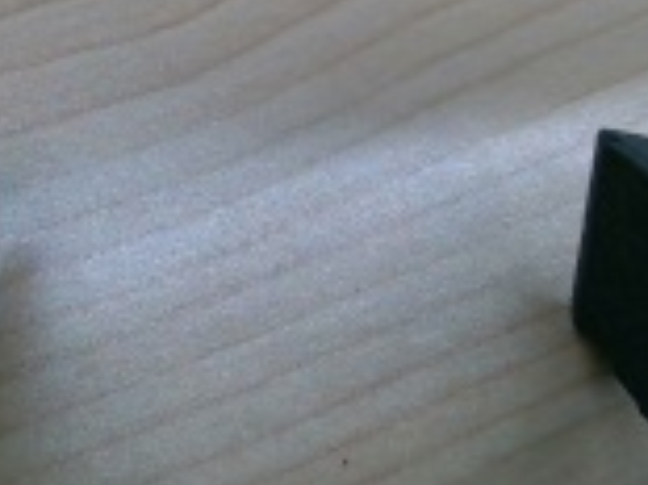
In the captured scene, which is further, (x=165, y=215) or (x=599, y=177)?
(x=165, y=215)

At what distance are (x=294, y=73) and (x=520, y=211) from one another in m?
0.034

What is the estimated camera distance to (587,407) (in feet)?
0.368

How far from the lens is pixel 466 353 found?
0.112 metres

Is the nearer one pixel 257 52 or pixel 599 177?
pixel 599 177

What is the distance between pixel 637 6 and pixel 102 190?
0.265 feet

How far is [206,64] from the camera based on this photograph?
0.122 metres

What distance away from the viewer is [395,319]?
11.3 cm

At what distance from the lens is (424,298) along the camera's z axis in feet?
0.374

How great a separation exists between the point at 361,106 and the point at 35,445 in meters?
0.059

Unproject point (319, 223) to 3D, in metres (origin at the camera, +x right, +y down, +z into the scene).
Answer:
(-0.001, -0.003, 0.116)

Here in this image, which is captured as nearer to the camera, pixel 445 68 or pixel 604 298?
pixel 604 298

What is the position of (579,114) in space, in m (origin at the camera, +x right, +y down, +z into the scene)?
(0.034, -0.017, 0.127)

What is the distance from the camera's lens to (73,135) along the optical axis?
0.115 meters

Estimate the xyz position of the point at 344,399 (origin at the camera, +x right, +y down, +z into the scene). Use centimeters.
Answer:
(0.2, 1.8, 10.8)

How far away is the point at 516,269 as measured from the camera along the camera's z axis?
0.117 metres

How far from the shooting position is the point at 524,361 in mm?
113

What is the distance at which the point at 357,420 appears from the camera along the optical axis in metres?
0.107
